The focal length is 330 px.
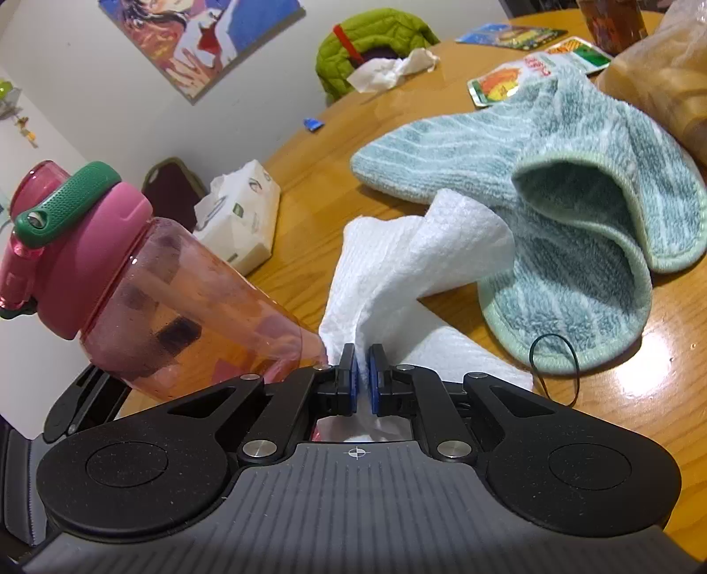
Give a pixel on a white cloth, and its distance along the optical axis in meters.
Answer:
[410,274], 0.131 meters

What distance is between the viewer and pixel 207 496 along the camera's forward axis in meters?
0.042

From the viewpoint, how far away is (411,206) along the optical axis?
9.48 inches

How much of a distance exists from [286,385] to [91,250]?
82mm

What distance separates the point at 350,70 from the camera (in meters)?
1.154

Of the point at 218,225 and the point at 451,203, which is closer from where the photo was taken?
the point at 451,203

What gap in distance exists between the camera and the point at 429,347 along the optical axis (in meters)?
0.134

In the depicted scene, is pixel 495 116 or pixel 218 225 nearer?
pixel 495 116

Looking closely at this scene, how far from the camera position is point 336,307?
0.141m

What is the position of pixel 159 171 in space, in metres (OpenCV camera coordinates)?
(-1.077, -0.588, 1.443)

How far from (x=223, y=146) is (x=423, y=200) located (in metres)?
1.600

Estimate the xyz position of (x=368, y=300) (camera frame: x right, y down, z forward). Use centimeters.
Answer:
(0.2, 0.7, 13.2)

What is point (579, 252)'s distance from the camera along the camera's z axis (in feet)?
0.378

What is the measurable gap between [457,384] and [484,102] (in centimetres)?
27.3

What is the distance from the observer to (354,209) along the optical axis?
293 mm

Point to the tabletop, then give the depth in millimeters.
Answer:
(300,247), 314 millimeters

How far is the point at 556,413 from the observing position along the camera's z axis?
65 mm

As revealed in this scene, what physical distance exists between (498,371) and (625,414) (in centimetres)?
5.7

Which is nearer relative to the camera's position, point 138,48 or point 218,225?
point 218,225
